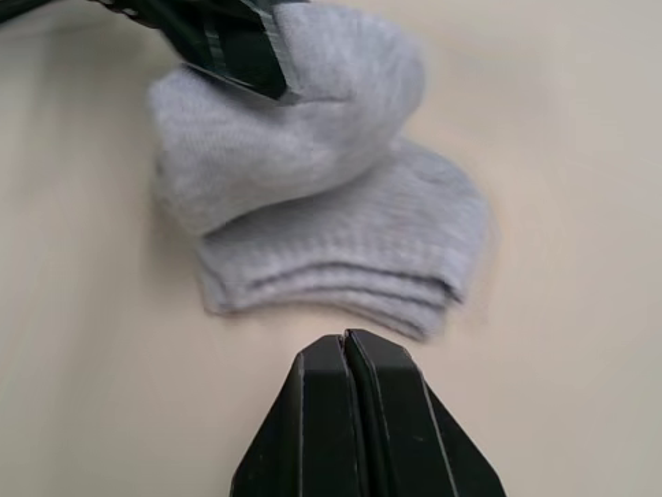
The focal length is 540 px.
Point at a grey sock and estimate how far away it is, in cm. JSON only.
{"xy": [241, 152], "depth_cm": 13.2}
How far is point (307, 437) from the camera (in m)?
0.064
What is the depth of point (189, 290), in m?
0.175
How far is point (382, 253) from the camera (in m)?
0.166
